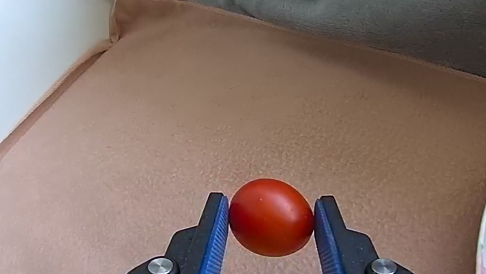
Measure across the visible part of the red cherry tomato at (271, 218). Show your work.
Physical size ≈ 2.9 cm
Opposite edges: (271, 179), (271, 256)
Size in the image = 256 - 179 = 77 px
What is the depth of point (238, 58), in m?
0.29
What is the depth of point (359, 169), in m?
0.20
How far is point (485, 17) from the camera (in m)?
0.16
